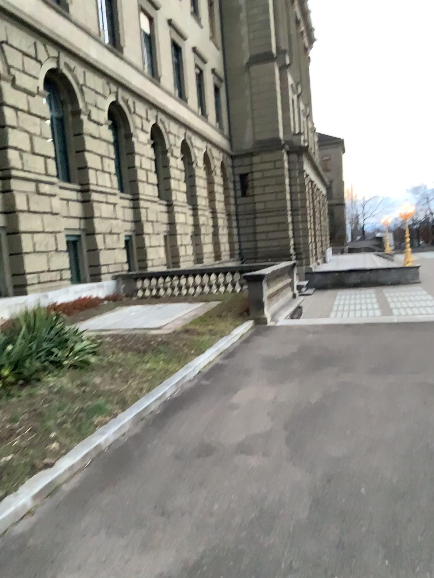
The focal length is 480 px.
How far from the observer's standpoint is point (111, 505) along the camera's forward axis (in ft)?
9.87

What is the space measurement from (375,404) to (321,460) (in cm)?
138

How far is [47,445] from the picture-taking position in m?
3.83

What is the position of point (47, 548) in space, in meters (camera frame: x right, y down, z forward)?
(-0.91, 1.44, 2.59)

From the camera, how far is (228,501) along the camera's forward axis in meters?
2.96

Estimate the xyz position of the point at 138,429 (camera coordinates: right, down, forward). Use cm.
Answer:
(-71, 133, 437)

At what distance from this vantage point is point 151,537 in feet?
8.68

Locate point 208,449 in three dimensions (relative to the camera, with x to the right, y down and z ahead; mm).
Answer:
(-64, 1315, 3783)

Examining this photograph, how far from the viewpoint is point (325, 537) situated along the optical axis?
8.35ft

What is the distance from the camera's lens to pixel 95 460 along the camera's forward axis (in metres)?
3.71

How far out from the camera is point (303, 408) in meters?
4.62

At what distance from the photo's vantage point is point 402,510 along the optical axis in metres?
2.76

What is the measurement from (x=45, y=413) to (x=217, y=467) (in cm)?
189

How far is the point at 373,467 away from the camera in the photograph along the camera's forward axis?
3287 mm
